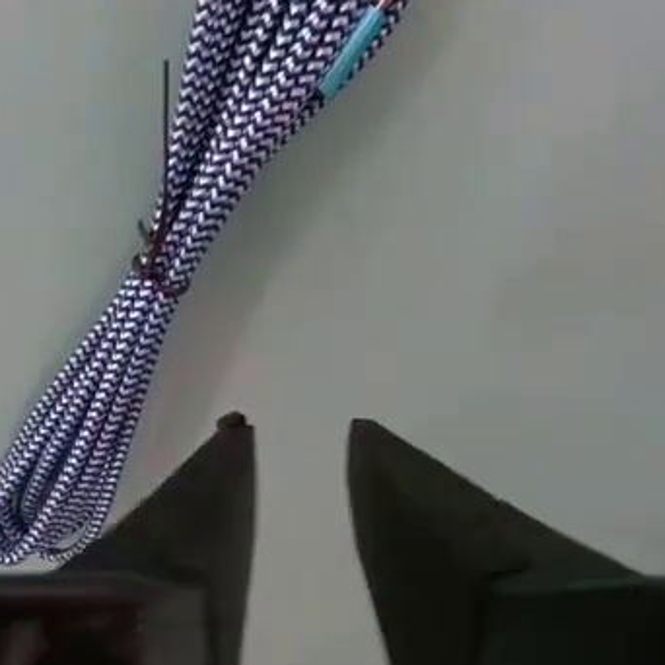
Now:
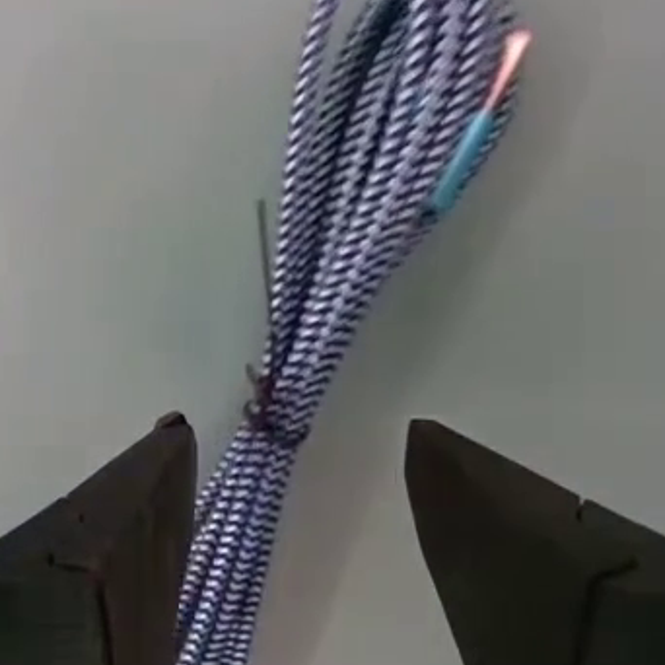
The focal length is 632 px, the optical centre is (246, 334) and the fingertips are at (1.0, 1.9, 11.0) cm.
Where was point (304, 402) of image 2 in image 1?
[188, 256]
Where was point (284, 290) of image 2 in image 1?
[181, 151]
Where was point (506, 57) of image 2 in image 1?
out of view
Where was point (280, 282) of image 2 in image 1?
[177, 145]
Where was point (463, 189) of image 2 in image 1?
[350, 79]
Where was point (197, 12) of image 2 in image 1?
out of view
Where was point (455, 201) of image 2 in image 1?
[341, 90]
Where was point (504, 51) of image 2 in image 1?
out of view
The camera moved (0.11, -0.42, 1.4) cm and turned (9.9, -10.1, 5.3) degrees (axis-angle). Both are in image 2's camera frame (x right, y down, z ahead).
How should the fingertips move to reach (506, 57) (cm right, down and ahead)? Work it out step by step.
Match in image 1: out of view, so can't triangulate
Depth ≈ 10.1 cm
Right of the camera = (x − centre x) × depth / focal length = (506 − 246) × 10.1 / 632 = 4.2 cm
Down from the camera = (y − centre y) × depth / focal length = (57 − 334) × 10.1 / 632 = -4.4 cm
From the fingertips = (right, down, depth) − fingertips = (4.2, -4.4, 10.1) − (1.0, 1.9, 11.0) = (3.2, -6.3, -0.9) cm
Between the fingers? no
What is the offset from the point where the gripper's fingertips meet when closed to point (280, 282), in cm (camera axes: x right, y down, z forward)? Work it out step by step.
Match in image 1: (177, 145)
Lens distortion: small, but there's too little parallax to triangulate reliably
Depth ≈ 11.3 cm
Right of the camera = (x − centre x) × depth / focal length = (280 − 246) × 11.3 / 632 = 0.6 cm
Down from the camera = (y − centre y) × depth / focal length = (282 − 334) × 11.3 / 632 = -0.9 cm
From the fingertips = (right, down, depth) − fingertips = (0.6, -0.9, 11.3) − (1.0, 1.9, 11.0) = (-0.4, -2.8, 0.3) cm
Between the fingers? no
